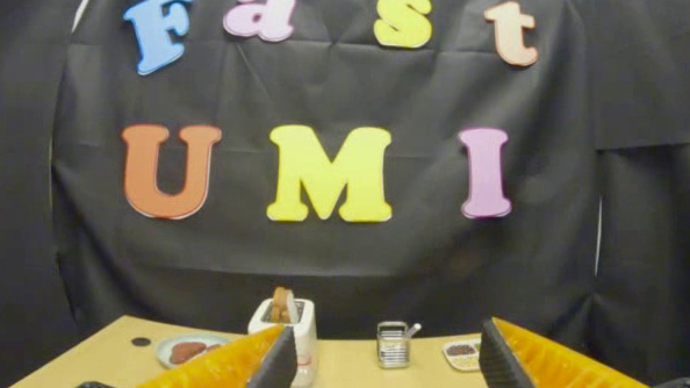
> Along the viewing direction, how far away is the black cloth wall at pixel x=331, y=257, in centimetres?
102.9 cm
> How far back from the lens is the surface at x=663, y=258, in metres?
0.788 m
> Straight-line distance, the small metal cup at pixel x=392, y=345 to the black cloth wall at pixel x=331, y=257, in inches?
13.4 in
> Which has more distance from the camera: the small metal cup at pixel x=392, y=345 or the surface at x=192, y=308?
the surface at x=192, y=308
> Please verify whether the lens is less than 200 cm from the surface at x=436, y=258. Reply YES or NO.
YES
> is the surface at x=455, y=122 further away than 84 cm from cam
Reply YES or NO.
YES
